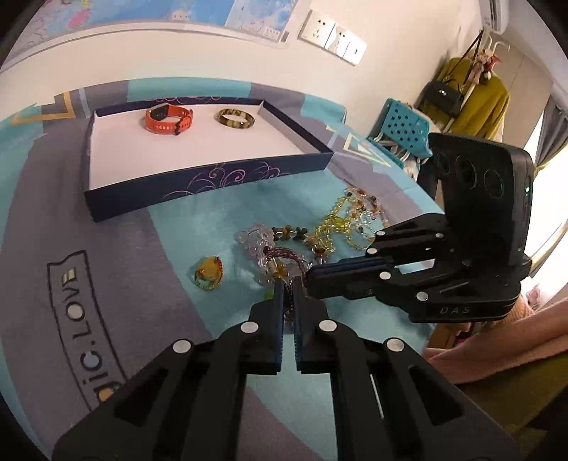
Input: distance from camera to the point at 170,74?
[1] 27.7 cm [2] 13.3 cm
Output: 1
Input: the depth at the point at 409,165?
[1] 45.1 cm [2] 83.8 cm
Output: 2
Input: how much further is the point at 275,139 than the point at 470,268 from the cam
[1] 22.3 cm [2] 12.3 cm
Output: 1
